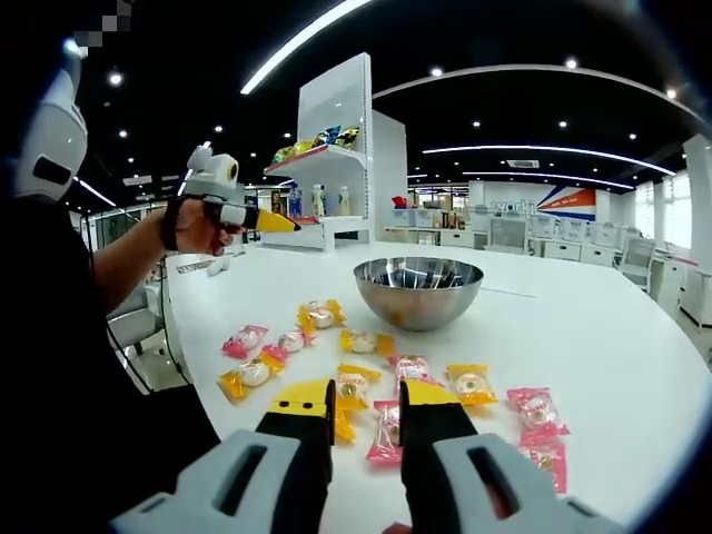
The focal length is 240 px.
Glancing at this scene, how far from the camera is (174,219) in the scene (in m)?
0.24

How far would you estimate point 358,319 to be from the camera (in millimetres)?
392

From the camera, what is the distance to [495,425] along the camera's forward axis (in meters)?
0.15

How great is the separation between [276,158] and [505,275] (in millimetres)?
1521

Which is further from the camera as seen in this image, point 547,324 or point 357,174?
point 357,174

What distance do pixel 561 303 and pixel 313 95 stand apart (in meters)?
1.97

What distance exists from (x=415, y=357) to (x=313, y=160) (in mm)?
1246

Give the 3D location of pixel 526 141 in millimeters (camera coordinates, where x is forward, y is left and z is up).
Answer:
(3543, -3369, 2659)

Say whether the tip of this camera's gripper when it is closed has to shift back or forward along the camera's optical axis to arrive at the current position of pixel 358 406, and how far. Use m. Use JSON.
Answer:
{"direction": "forward", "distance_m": 0.055}

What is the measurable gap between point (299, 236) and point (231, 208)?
1003mm

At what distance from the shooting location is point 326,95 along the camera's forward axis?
1.35m

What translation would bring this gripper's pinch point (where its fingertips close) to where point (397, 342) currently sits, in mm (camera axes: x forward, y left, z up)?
(190, -33, -49)

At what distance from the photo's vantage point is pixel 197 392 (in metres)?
0.19

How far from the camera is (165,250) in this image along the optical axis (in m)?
0.25

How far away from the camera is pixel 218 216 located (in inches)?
10.25

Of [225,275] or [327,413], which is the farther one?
[225,275]

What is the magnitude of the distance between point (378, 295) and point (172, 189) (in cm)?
734.6

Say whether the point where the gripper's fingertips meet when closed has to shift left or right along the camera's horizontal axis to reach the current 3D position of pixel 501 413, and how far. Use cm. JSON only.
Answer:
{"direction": "right", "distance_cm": 11.6}

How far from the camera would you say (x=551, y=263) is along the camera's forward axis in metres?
0.75

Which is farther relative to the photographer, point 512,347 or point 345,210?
point 345,210

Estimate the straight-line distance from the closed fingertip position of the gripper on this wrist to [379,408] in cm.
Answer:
8.7

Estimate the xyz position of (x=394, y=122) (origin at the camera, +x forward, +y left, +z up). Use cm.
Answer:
(331.7, -46.1, 239.2)

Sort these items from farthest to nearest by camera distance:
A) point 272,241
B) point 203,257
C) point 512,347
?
point 272,241 > point 203,257 > point 512,347

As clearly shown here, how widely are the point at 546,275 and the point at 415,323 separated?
1.936 feet

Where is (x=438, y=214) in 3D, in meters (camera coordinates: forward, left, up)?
(2.553, -0.829, 0.620)

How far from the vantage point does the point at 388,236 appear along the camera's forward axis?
3.13 metres

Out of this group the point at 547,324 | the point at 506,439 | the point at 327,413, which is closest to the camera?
the point at 327,413
